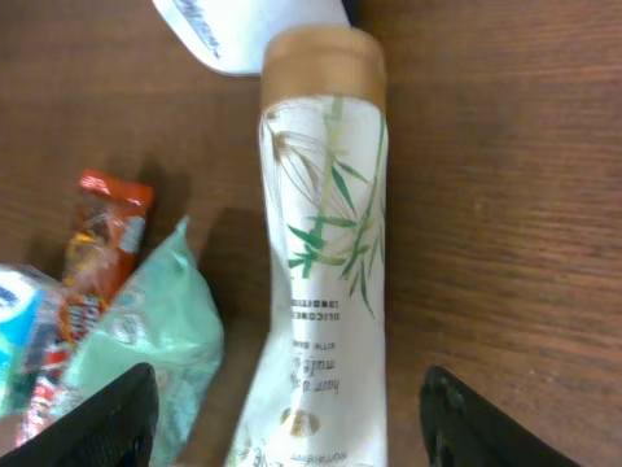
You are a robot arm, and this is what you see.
**Out of the spot at (299, 271) and the spot at (31, 301), which one is the farther away?**
That would be the spot at (31, 301).

**Give the depth of the spot at (250, 142) relative to the camera.**
Its depth is about 213 mm.

**Note to self: check how much farther the spot at (131, 122) is from the camera than the spot at (353, 336).**
By about 126 mm.

**Quick sanity check: the spot at (441, 361) more than 240 mm out from the camera?**
No

**Give the depth of the spot at (114, 314) relative to the camera.**
I'd estimate 146 mm.

